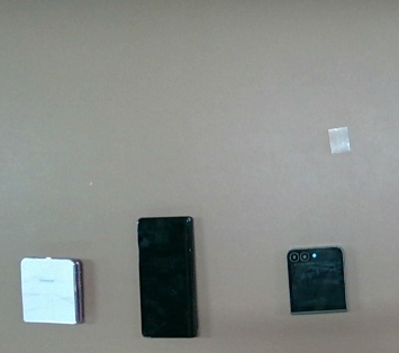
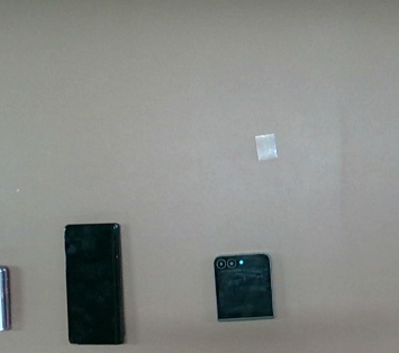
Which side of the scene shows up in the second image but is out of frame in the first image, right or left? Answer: Right
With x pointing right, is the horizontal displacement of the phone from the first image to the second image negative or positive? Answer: Negative
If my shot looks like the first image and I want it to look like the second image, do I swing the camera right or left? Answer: Right
